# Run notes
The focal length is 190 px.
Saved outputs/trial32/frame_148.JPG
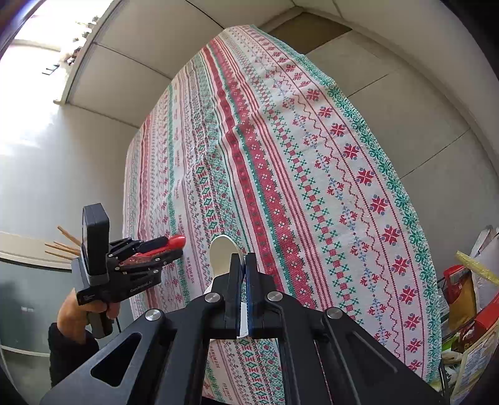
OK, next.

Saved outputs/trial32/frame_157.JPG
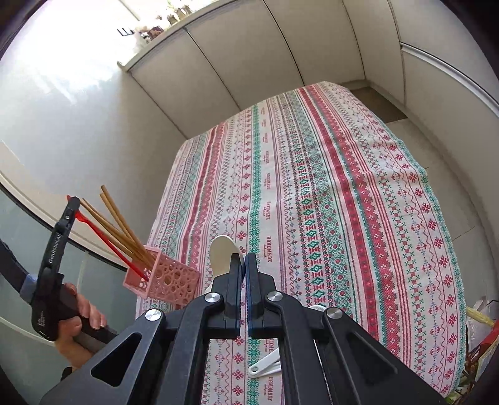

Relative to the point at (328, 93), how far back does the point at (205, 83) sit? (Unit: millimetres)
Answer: The point at (205, 83) is 434 millimeters farther back.
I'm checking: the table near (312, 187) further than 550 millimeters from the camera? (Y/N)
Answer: N
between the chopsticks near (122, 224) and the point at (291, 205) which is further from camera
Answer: The point at (291, 205) is the farther one.
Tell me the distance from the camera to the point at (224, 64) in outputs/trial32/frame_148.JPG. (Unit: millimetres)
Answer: Somewhere near 323 millimeters.
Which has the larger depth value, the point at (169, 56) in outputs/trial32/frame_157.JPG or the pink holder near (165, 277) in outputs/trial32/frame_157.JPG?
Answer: It's the point at (169, 56) in outputs/trial32/frame_157.JPG.
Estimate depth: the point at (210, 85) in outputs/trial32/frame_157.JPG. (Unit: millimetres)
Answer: Its depth is about 882 millimeters.
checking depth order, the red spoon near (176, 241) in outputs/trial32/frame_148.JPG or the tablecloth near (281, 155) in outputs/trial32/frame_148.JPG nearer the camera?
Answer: The tablecloth is the nearer one.
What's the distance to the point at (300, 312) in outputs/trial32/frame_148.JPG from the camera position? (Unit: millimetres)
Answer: I'd estimate 65 millimeters.
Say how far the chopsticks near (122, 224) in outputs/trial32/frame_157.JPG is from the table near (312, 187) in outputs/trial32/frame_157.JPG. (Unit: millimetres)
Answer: roughly 318 millimeters
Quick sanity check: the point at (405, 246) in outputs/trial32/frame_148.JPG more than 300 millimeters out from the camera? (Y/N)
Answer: N
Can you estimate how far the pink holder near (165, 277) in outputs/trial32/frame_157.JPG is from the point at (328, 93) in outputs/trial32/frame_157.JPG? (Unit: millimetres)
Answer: About 589 millimeters apart.
